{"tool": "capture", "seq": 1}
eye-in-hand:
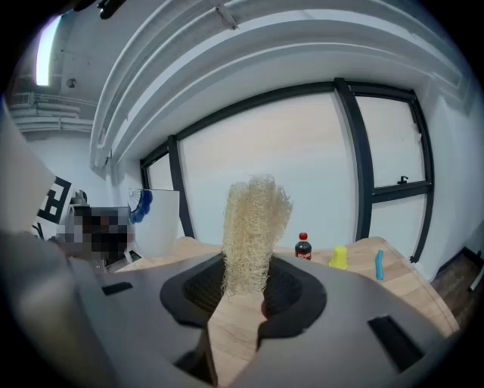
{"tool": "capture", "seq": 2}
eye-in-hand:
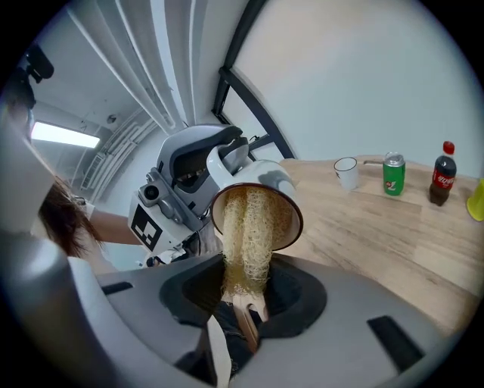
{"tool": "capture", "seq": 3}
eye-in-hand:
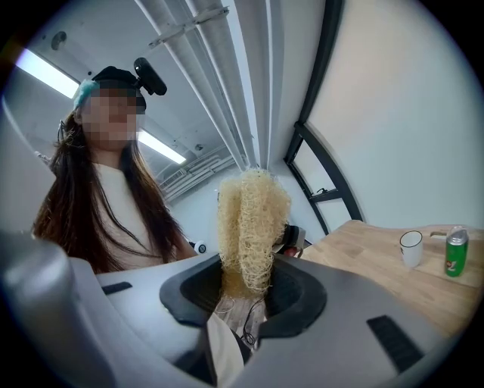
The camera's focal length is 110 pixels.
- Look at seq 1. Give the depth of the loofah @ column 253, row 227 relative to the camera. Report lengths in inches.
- Approximately 3.8in
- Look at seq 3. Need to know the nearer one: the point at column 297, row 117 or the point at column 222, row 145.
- The point at column 297, row 117
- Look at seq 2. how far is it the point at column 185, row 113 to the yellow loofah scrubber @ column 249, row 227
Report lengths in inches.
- Approximately 82.3in
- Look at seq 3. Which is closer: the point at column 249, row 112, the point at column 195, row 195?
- The point at column 249, row 112
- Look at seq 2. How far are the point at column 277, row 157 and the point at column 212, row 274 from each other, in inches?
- Approximately 61.4in
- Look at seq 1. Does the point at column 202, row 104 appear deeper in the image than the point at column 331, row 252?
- Yes
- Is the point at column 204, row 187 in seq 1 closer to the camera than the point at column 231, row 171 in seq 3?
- Yes
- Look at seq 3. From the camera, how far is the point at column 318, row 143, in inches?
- Approximately 39.6in
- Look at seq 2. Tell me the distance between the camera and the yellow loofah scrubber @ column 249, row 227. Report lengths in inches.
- Approximately 3.7in
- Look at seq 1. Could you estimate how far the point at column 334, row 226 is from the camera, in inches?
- Approximately 28.5in
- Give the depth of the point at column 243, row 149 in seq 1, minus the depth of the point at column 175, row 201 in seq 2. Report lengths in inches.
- 30.9in
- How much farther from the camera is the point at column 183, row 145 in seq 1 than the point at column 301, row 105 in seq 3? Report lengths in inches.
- 12.3in
